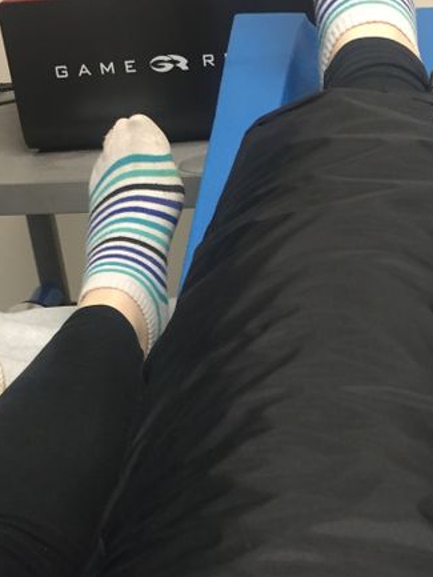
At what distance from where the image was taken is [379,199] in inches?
23.5

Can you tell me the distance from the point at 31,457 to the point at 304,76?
1.89 feet

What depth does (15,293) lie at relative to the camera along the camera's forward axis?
5.39ft

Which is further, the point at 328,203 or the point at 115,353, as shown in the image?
the point at 115,353

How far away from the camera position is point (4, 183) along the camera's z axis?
3.69 ft

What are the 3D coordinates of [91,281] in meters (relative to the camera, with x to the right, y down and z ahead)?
(-0.12, -0.01, 0.99)

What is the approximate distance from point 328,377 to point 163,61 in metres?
0.75

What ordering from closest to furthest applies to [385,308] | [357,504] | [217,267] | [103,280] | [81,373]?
[357,504]
[385,308]
[217,267]
[81,373]
[103,280]

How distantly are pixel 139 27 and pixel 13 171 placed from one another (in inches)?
8.5

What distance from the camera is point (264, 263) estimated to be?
57 centimetres

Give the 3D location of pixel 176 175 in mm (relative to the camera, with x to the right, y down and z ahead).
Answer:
(-43, -125, 1121)

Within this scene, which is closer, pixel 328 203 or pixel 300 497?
pixel 300 497

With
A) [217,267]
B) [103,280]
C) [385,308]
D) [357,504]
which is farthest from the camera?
[103,280]

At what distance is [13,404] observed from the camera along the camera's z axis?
0.73 meters

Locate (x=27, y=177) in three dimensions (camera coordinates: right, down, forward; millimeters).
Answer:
(-210, -122, 1146)

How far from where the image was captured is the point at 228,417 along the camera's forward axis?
46cm

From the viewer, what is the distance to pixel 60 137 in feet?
3.96

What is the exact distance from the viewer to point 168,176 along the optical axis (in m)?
1.11

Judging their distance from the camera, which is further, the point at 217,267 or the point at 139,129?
the point at 139,129

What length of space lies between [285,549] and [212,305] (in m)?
0.22

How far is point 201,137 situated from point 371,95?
524mm

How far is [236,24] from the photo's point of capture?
1.08m

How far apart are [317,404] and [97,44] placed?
783 mm
